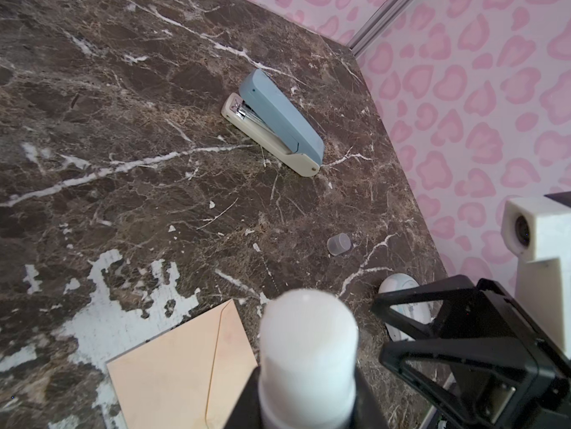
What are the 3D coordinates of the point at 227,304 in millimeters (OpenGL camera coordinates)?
(-57, -85, -288)

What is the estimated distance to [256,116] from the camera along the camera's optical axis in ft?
1.246

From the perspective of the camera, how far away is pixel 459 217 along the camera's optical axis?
644 mm

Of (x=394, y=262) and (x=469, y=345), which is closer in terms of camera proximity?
(x=469, y=345)

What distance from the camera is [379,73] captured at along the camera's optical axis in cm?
74.1

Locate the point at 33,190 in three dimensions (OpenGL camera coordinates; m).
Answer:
(-0.195, 0.017, -0.234)

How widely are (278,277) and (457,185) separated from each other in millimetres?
528

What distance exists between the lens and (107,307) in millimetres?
233

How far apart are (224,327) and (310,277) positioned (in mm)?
131

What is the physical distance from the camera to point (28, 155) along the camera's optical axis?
24.0 centimetres

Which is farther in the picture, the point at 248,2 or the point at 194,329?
the point at 248,2

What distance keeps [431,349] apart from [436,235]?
1.960 feet

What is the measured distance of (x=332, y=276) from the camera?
0.394 m

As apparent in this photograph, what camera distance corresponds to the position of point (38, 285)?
0.707 feet

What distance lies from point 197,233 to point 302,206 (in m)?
0.161

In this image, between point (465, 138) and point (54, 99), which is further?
point (465, 138)

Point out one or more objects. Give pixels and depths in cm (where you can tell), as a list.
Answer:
- small clear cap [339,245]
- white glue stick [306,352]: 6.0 cm

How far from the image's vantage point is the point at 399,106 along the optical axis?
716 millimetres
